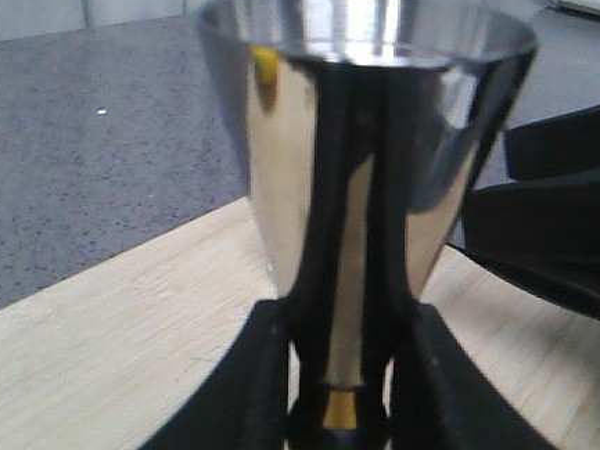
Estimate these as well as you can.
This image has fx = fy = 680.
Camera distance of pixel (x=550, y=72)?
64.4 centimetres
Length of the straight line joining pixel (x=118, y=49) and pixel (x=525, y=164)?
40.0 centimetres
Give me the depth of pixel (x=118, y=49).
57.4 centimetres
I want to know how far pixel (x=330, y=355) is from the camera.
10.1 centimetres
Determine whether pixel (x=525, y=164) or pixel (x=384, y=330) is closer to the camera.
Pixel (x=384, y=330)
